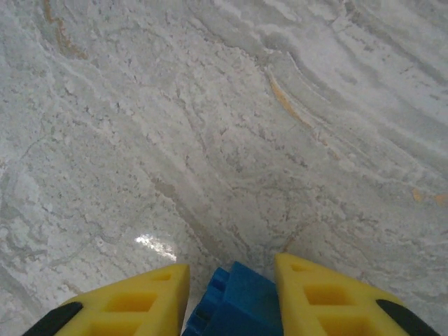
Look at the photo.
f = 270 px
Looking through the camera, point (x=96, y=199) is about 0.113 m away.
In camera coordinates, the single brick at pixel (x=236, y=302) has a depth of 0.077 m.
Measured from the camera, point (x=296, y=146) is 0.101 m away.
